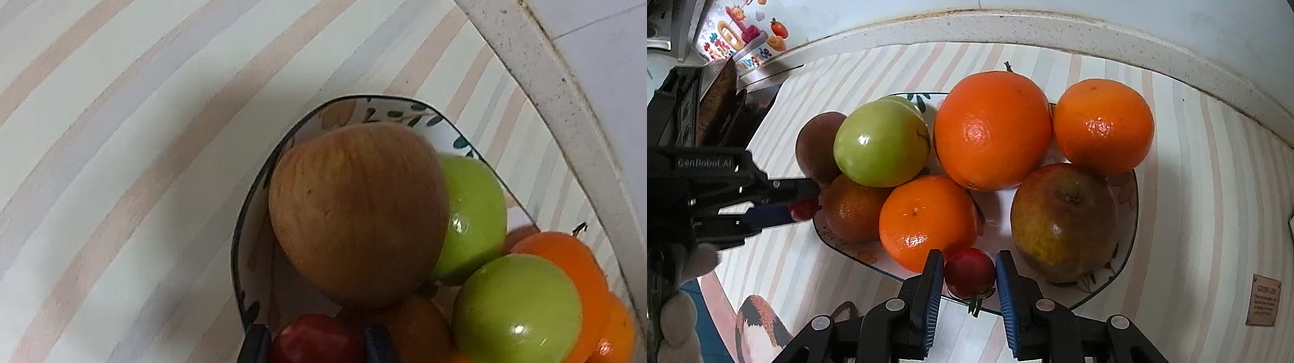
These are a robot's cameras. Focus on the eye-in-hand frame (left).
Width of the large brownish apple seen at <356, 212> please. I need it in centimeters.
5.7 centimeters

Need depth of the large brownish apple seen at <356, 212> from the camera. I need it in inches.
4.3 inches

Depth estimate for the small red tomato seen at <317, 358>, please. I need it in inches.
4.3 inches

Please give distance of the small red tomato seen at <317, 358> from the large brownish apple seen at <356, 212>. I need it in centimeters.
4.3 centimeters

